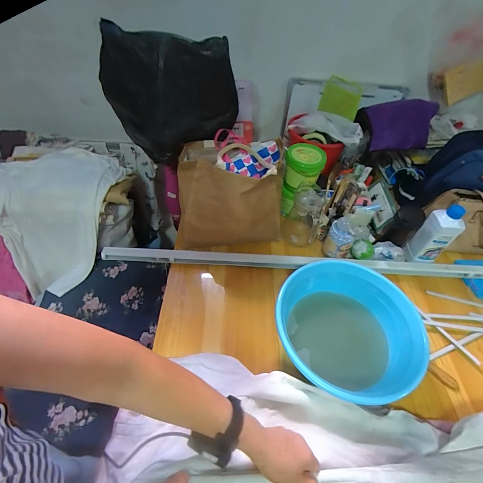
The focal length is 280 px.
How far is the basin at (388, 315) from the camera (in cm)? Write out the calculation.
Edges: (277, 332), (426, 333)
Real size ≈ 38.5 cm
Size in pixels = √((426 - 277)² + (333 - 332)²) = 149 px
Distance from the camera = focal length × real size / size in pixels = 280 × 38.5 / 149 = 72.3 cm
